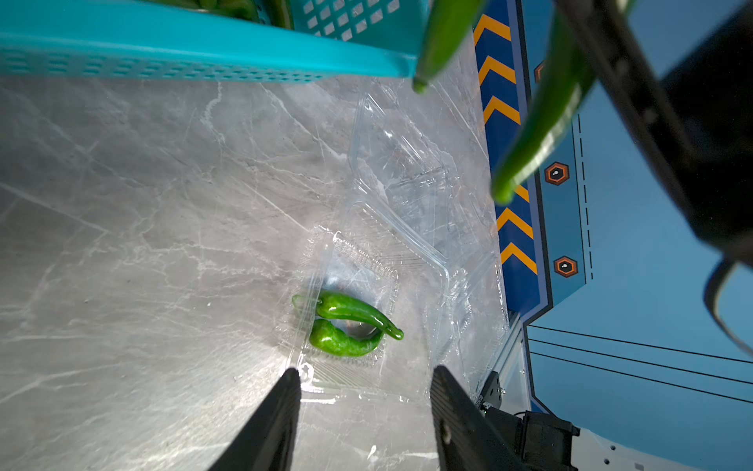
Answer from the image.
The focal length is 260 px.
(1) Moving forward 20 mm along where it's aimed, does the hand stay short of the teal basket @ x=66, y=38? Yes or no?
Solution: No.
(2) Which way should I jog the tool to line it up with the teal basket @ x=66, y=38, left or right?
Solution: left
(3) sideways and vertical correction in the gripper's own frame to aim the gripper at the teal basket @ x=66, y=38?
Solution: Left: 68 mm, then up: 98 mm.
